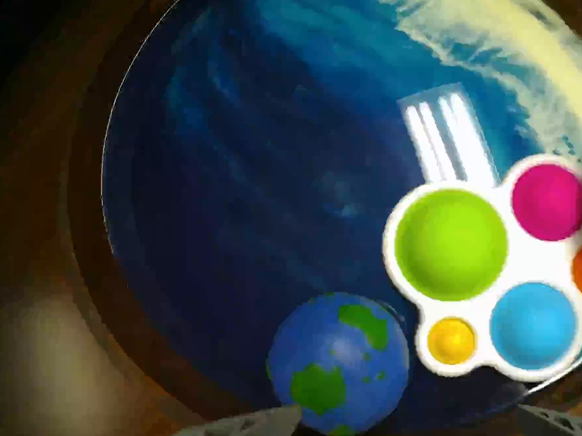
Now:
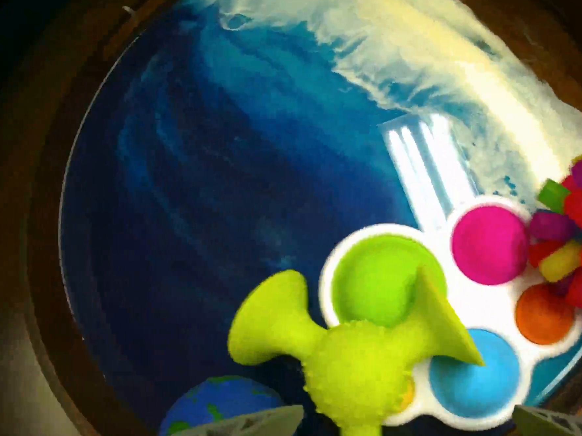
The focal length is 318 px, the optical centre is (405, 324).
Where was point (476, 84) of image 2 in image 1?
[534, 49]
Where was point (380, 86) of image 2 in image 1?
[443, 45]
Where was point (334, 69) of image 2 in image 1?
[397, 27]
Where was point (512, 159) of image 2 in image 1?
[570, 120]
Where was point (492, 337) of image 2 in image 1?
[550, 290]
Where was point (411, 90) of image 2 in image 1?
[473, 50]
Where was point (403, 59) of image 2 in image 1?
[465, 21]
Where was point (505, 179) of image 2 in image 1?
[563, 139]
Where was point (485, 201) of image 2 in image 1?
[545, 160]
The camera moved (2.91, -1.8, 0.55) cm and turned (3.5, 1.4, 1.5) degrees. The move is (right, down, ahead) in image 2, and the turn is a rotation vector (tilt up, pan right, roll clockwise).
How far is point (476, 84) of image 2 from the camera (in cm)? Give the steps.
Same point in image 1: (534, 49)
Lens distortion: too large to triangulate
Estimated depth ≈ 17.5 cm
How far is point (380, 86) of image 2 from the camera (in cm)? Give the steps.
Same point in image 1: (443, 45)
Lens distortion: too large to triangulate
Estimated depth ≈ 17.5 cm
